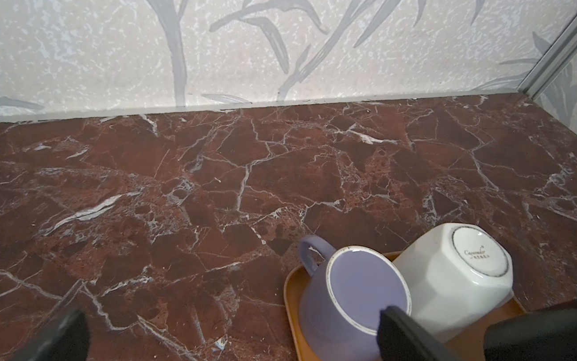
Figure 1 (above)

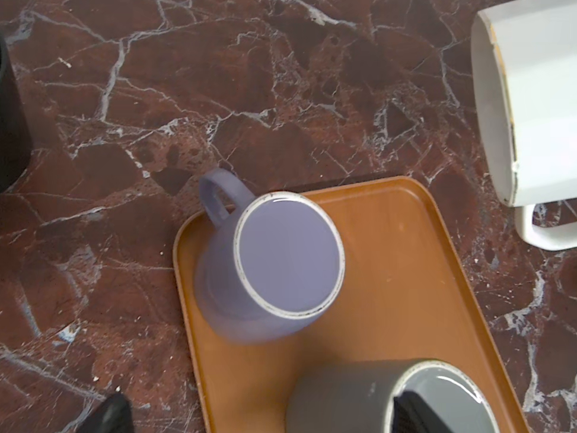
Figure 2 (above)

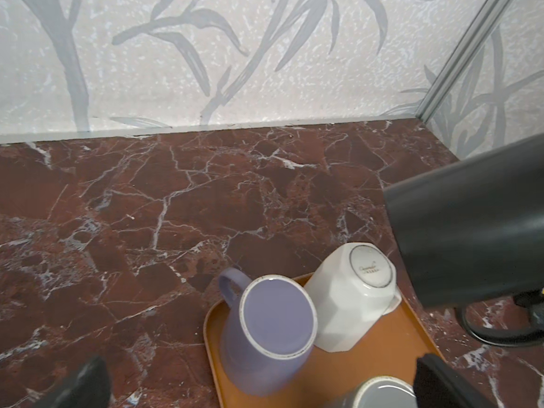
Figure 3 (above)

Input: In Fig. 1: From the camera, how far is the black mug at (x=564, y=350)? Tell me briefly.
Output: I'd say 25.1 centimetres.
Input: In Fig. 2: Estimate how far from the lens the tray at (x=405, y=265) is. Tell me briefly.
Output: Estimated at 38.9 centimetres.
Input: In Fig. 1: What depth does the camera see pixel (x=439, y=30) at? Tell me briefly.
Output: It's roughly 62.5 centimetres from the lens.
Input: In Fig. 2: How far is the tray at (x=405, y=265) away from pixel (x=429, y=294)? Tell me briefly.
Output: I'd say 3.3 centimetres.
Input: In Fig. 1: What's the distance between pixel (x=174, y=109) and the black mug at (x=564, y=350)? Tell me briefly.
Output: It's about 53.0 centimetres.
